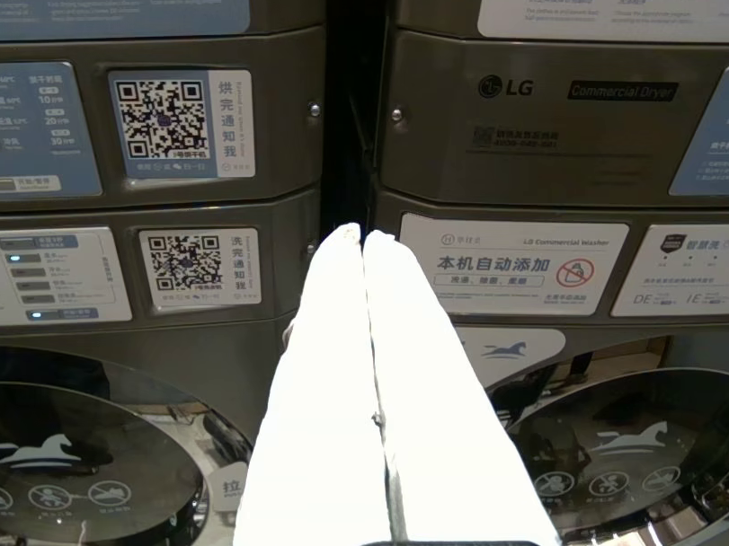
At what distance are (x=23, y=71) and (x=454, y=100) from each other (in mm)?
297

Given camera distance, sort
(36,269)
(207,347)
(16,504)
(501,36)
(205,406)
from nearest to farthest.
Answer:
(501,36)
(36,269)
(207,347)
(205,406)
(16,504)

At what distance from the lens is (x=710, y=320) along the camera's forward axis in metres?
0.60

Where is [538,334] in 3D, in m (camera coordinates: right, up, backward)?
(0.167, -0.060, -0.592)

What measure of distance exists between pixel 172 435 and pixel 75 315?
206 mm

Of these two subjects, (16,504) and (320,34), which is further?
(16,504)

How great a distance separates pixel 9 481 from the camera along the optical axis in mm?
685

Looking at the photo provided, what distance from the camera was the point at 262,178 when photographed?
1.520ft

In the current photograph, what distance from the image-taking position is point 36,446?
0.66 metres

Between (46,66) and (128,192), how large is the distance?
10.7 centimetres

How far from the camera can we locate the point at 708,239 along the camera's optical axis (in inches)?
21.13

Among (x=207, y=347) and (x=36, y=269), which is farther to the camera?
(x=207, y=347)

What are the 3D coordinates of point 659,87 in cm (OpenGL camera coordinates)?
(20.6, 13.1, -44.0)

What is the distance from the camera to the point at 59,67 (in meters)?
0.38

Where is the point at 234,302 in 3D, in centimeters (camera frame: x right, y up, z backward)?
(-12.3, -2.7, -53.9)

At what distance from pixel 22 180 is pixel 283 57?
217 millimetres

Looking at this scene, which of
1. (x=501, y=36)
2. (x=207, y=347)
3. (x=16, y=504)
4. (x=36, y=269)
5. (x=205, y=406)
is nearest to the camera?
(x=501, y=36)

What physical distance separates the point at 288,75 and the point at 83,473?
1.829 feet

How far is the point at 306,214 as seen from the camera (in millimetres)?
510

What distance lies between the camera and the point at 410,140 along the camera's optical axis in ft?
1.53

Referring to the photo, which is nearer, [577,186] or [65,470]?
[577,186]

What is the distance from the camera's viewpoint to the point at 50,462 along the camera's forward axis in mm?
675

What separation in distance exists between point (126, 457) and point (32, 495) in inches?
5.79
